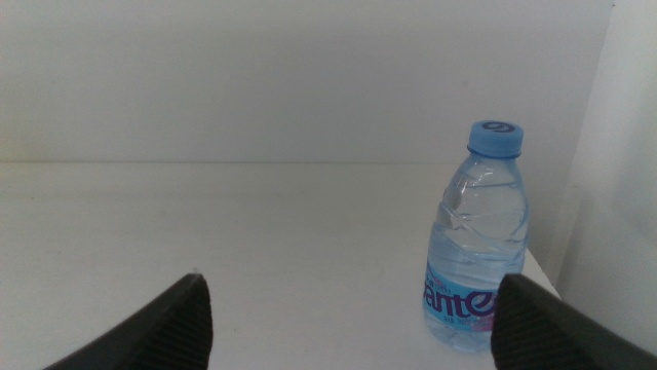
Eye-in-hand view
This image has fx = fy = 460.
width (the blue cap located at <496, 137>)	2.8 cm
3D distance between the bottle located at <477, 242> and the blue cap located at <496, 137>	6.9 cm
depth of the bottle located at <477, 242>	29.8 cm
